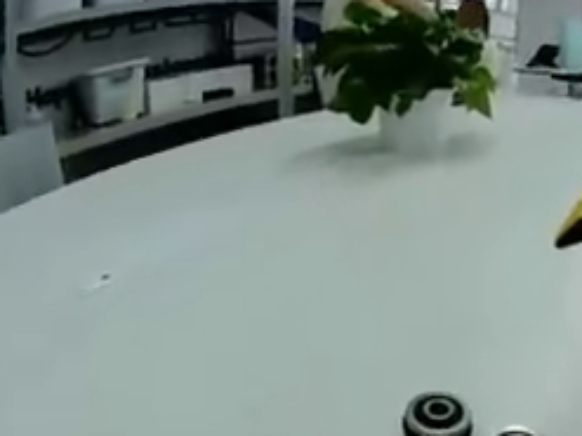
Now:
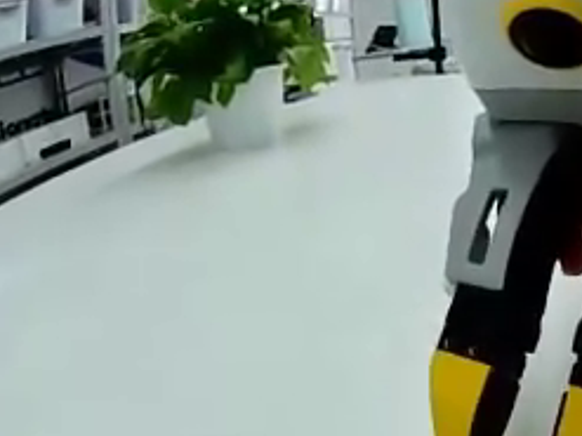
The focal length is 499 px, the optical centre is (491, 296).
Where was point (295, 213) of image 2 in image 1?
[454, 233]
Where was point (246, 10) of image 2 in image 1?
[428, 38]
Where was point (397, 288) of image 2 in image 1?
[516, 311]
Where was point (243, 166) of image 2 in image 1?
[412, 174]
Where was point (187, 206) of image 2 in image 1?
[366, 203]
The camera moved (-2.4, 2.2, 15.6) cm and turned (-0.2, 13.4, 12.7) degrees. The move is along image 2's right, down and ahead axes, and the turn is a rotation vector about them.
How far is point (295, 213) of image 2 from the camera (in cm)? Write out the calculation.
Same point in image 1: (454, 233)
Lens distortion: too large to triangulate
Depth by eye ~ 41.2 cm
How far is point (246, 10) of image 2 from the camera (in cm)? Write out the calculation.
Same point in image 1: (428, 38)
Lens distortion: too large to triangulate
Depth by eye ~ 61.7 cm
